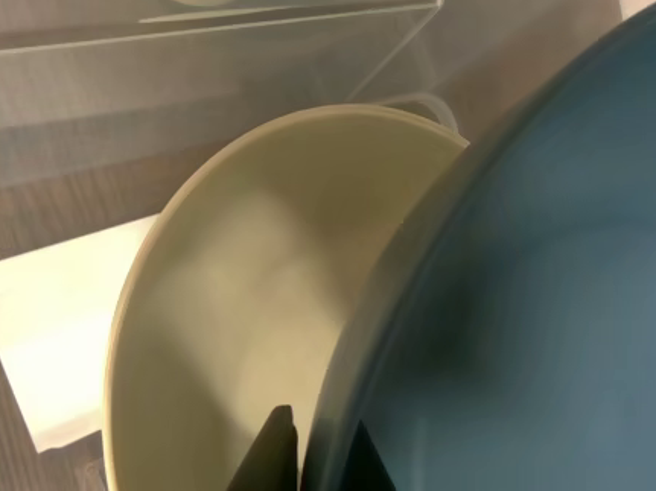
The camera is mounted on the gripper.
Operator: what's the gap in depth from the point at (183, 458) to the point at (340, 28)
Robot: 9.7 centimetres
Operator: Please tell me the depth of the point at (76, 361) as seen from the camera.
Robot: 18.5 centimetres
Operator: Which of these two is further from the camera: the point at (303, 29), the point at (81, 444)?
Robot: the point at (303, 29)
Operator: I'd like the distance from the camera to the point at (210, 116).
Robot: 22.5 centimetres
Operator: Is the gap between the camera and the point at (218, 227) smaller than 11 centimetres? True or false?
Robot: false
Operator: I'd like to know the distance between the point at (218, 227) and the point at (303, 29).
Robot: 13.6 centimetres
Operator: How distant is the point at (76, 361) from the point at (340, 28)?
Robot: 20.9 centimetres
